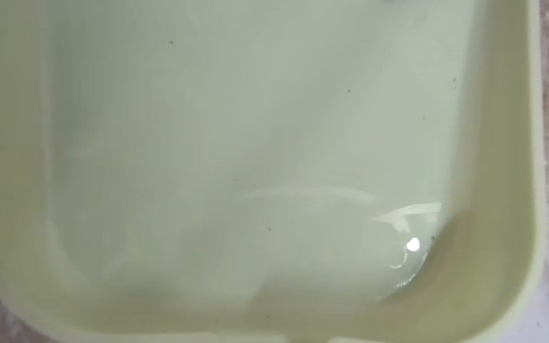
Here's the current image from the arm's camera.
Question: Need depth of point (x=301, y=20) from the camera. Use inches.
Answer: 4.8in

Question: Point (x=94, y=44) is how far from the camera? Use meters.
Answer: 0.113m

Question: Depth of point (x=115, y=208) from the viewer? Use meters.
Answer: 0.106m

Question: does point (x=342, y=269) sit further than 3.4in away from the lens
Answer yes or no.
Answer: Yes

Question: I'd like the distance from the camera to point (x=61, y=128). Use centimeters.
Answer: 10.8cm

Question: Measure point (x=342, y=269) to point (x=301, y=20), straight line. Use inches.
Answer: 2.4in

